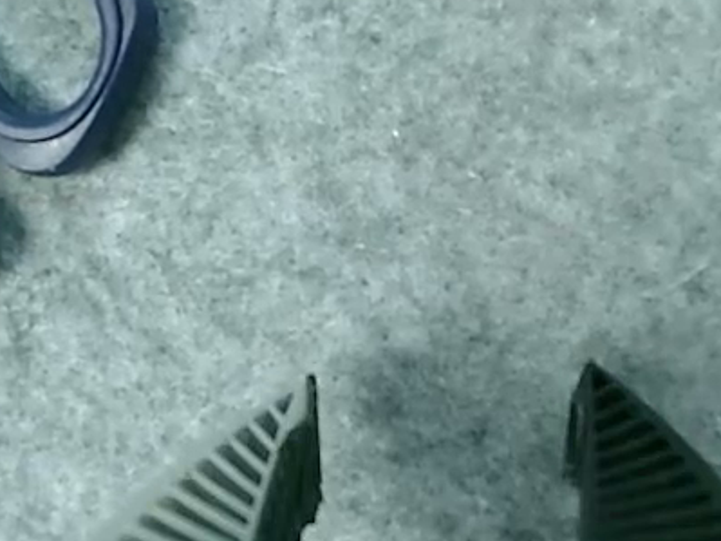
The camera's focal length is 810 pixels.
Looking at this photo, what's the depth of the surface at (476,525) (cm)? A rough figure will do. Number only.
12
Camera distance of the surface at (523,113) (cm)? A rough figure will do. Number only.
12
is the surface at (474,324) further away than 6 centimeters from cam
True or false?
true
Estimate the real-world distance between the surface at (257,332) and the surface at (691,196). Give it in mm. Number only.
68
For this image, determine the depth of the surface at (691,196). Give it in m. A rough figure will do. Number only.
0.11
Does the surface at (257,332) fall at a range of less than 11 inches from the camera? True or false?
true
